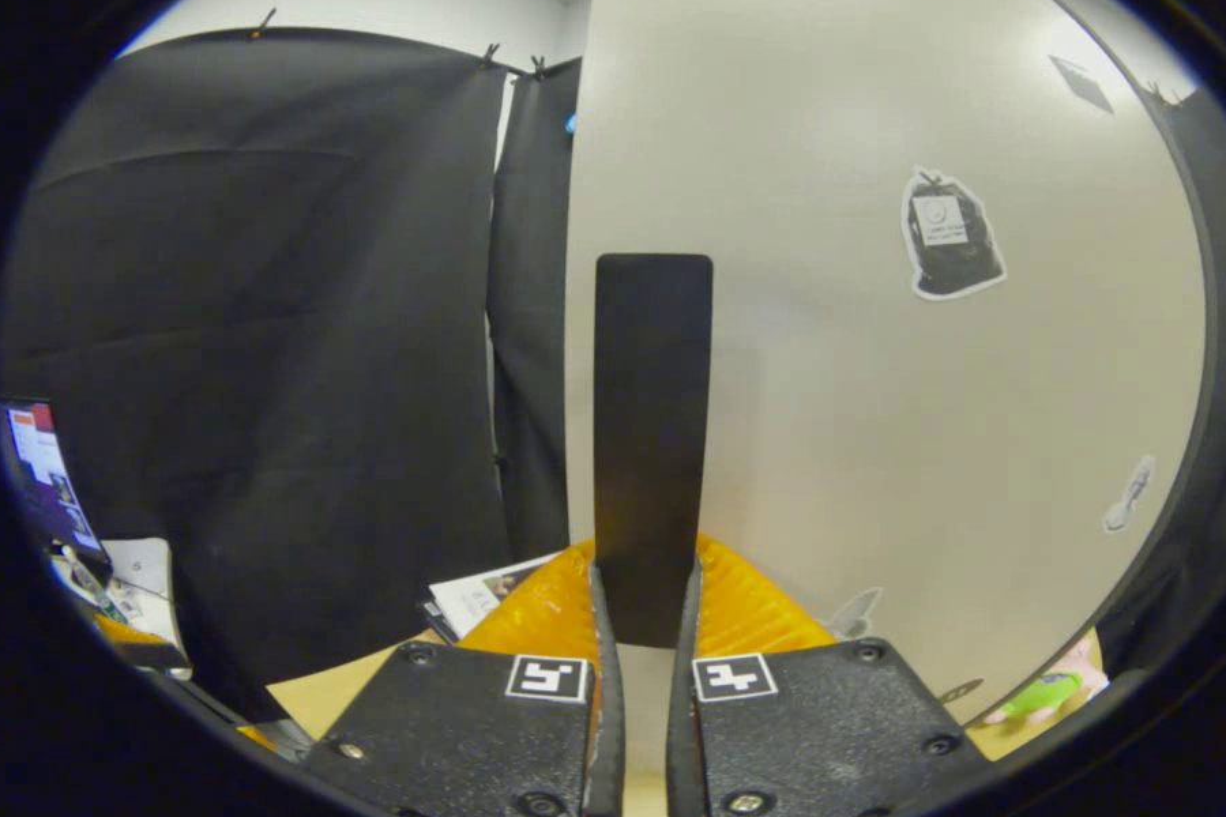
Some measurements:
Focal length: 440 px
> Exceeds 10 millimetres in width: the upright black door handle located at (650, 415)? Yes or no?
yes
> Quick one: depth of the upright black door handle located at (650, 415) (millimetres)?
115 millimetres
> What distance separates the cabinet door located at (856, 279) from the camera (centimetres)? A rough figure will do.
13 centimetres
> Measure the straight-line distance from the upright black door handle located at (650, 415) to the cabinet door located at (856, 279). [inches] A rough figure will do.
3 inches
